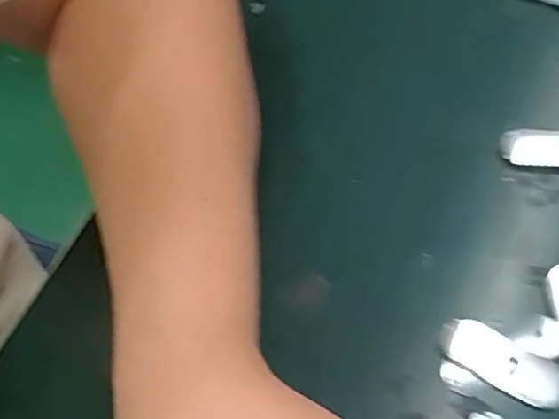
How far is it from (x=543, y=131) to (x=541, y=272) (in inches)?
2.75

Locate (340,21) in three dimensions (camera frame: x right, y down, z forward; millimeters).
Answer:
(33, -98, 339)

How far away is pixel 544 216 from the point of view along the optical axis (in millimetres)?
264

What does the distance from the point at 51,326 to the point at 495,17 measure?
0.912ft

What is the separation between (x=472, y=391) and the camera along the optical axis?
0.23 metres

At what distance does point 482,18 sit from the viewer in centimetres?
31.8

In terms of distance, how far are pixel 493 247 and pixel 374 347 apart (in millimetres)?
67

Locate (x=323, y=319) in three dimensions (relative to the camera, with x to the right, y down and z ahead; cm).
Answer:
(1.8, 4.5, 25.6)

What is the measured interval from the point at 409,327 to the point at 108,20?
0.17 meters

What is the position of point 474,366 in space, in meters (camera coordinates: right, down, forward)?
(0.076, 0.061, 0.235)

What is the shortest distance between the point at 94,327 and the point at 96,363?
0.76 inches

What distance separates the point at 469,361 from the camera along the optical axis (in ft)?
0.78

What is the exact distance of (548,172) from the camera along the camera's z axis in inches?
10.69

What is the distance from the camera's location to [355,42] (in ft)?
1.09

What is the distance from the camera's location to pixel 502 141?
11.08 inches

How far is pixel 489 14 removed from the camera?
0.32 m

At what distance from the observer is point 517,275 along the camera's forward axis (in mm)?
253
